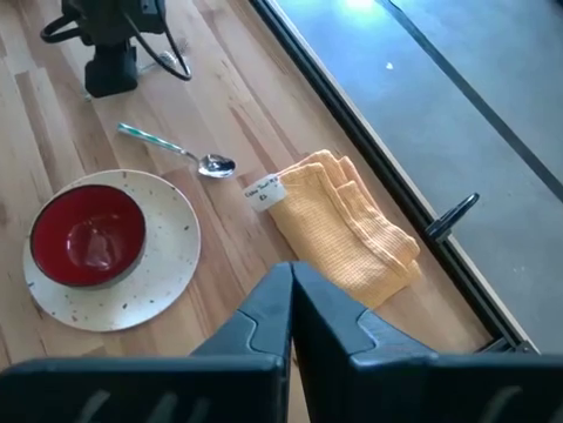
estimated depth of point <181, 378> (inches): 1.4
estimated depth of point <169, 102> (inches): 22.0
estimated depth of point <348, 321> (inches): 2.8
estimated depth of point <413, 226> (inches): 20.8
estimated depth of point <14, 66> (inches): 21.5
